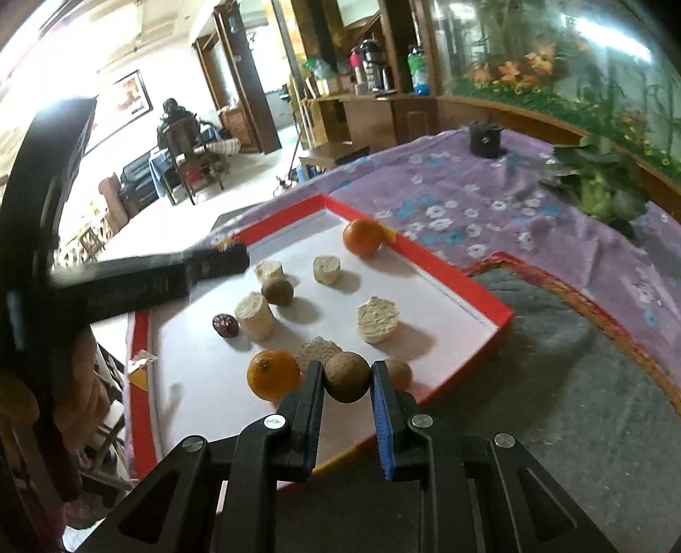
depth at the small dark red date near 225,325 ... 0.20 meters
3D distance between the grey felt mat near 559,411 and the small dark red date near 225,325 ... 0.26 meters
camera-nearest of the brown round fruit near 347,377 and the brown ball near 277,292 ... the brown round fruit
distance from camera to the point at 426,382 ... 0.15 meters
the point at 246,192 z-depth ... 2.52 meters
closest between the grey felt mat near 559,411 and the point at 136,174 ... the grey felt mat near 559,411
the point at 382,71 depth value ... 1.34 meters
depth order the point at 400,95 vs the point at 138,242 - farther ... the point at 138,242
